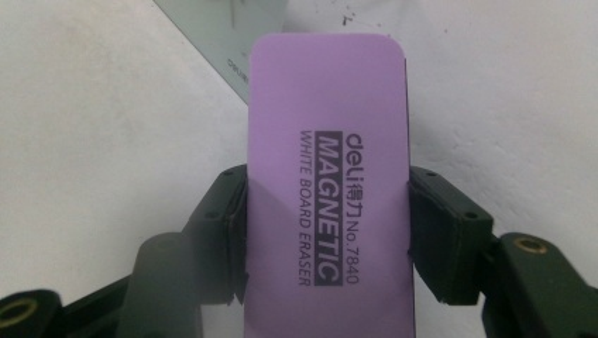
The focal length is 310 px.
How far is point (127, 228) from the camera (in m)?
0.148
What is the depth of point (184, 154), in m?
0.163
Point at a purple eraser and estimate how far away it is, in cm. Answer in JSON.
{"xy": [330, 272], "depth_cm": 8.4}
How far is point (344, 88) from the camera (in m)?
0.087
